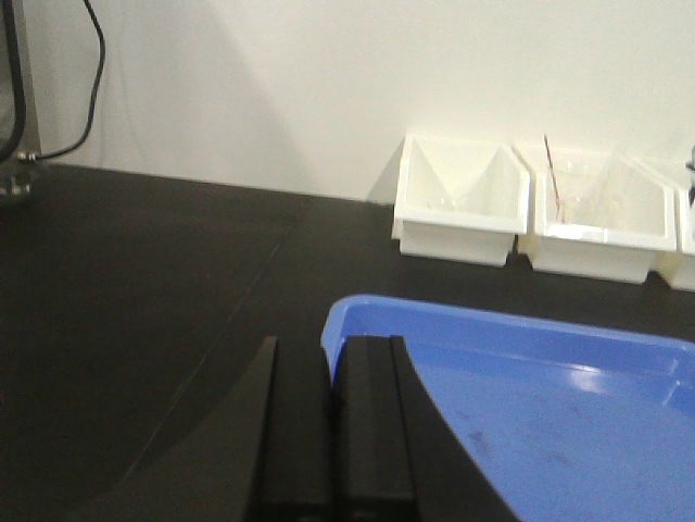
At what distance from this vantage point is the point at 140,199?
787 mm

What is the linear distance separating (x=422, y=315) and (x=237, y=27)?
549 mm

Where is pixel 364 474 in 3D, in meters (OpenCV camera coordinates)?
(0.004, 0.032, 0.073)

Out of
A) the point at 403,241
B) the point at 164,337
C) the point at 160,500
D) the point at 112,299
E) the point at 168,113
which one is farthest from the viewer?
the point at 168,113

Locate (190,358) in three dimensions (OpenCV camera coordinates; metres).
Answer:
(-0.118, 0.096, 0.438)

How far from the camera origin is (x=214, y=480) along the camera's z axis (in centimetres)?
6.8

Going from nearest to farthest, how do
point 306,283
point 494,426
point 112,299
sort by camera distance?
point 494,426 < point 112,299 < point 306,283

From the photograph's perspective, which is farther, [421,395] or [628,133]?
[628,133]

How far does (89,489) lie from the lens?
12.33 inches

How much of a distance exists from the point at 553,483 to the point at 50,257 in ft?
1.75

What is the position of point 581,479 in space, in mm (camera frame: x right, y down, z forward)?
(158, 152, 345)

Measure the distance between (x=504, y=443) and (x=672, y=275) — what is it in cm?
40.1

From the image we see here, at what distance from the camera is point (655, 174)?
68.0 centimetres

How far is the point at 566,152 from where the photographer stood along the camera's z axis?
800mm

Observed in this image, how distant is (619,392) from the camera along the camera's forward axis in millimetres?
433

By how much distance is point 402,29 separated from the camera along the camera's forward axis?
77.4 centimetres

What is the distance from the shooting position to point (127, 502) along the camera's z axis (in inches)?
2.47

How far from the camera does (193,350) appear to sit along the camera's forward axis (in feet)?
1.47

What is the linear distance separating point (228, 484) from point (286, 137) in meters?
0.81

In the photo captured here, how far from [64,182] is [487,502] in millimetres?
891

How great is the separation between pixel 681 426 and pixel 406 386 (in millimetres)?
405

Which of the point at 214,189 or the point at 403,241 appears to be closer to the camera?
the point at 403,241

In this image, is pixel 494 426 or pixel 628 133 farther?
pixel 628 133
